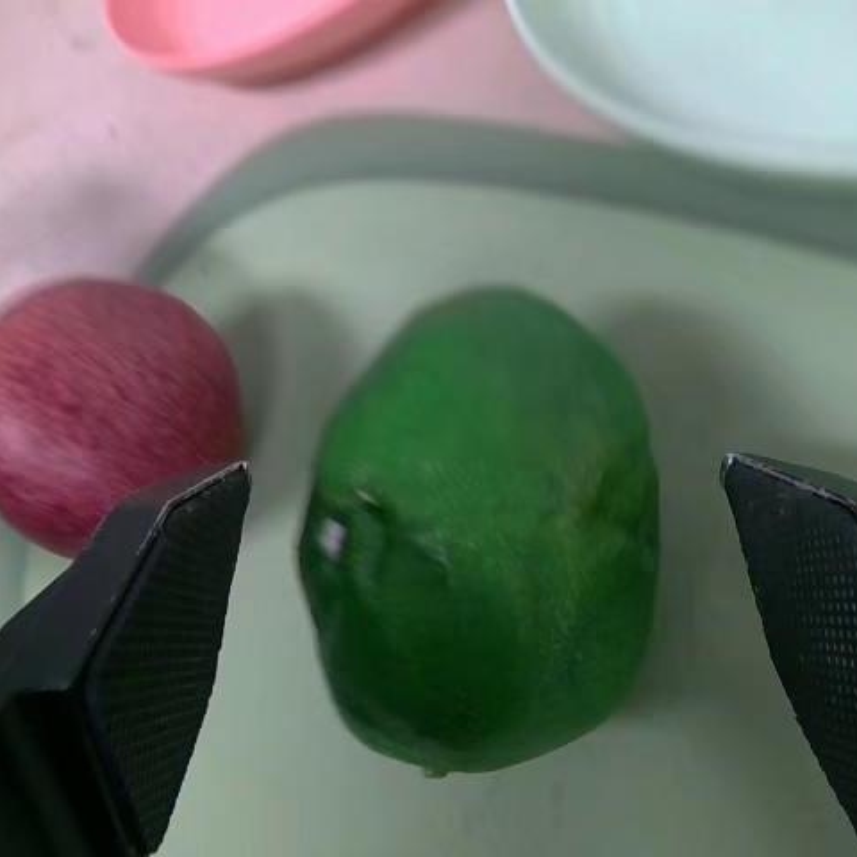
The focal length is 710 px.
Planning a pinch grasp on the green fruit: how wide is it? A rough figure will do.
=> Just about 51 millimeters.
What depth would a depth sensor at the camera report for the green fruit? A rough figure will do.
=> I'd say 87 millimeters.
